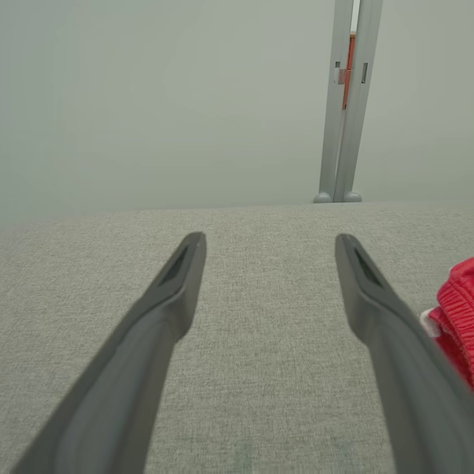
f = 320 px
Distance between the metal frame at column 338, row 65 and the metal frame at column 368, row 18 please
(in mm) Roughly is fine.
87 millimetres
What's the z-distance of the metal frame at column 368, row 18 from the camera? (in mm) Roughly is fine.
540 millimetres
